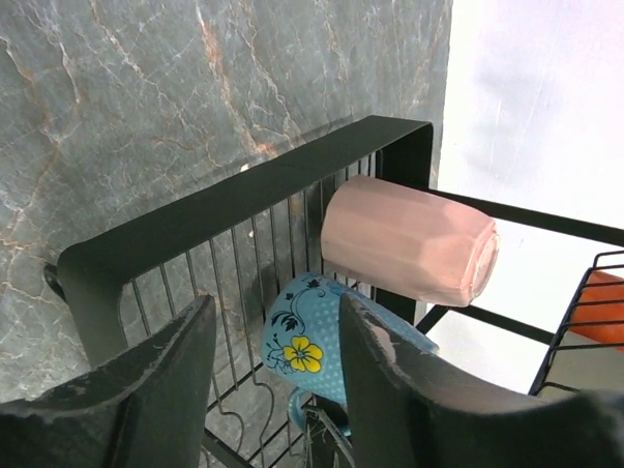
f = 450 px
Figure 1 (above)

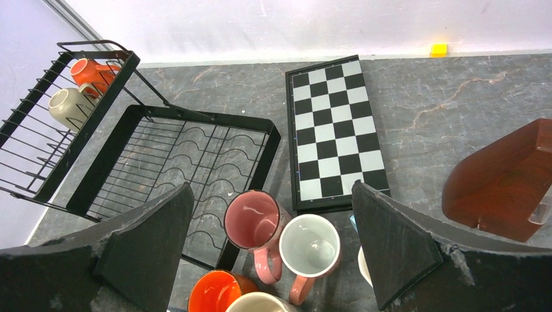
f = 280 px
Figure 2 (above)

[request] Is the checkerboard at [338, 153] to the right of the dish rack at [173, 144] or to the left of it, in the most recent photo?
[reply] right
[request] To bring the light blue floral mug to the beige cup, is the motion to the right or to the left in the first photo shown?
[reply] right
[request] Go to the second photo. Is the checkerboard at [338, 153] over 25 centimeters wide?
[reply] no
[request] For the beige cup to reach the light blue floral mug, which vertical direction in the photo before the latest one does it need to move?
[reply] down
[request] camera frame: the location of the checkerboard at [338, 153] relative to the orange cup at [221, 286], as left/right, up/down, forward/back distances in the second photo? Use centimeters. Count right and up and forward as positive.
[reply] (19.4, 20.8, 6.0)
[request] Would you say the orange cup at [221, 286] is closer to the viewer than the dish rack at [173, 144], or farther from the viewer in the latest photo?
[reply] closer
